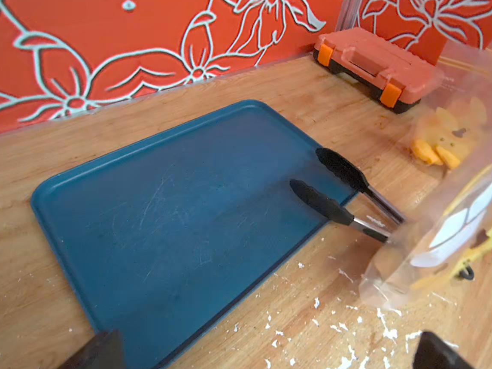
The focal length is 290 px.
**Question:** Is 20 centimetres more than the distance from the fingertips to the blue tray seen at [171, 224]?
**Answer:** nope

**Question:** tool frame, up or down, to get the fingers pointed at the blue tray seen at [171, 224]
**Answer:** down

